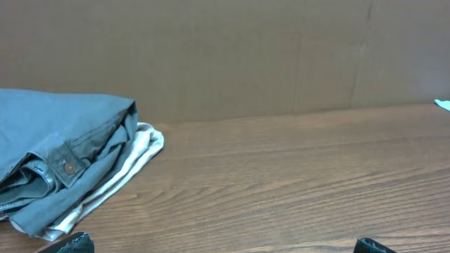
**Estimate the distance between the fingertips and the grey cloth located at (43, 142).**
Estimated at 303 millimeters.

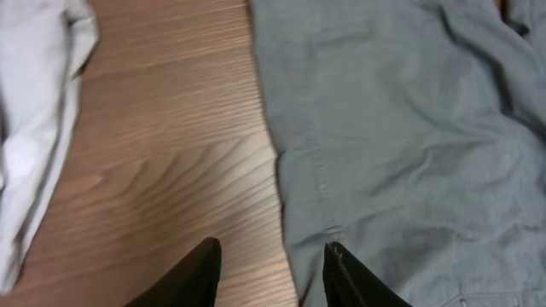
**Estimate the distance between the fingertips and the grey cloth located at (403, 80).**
Estimated at 281 millimeters.

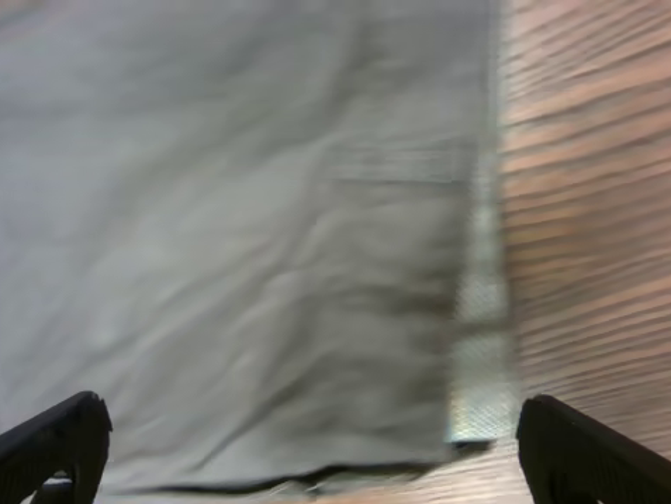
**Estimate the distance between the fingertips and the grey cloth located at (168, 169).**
Estimated at 167 millimeters.

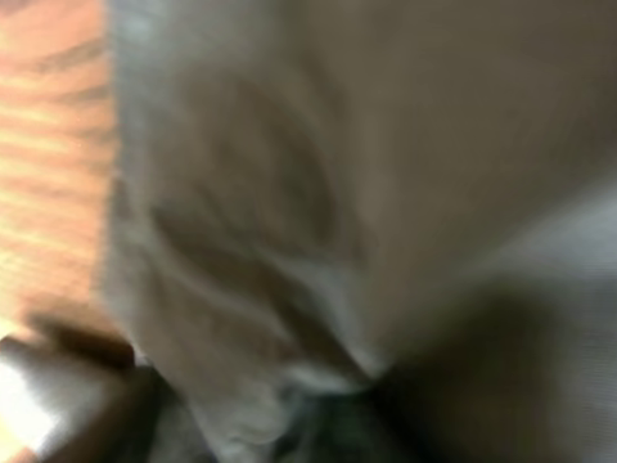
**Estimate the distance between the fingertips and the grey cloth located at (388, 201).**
Estimated at 54 millimeters.

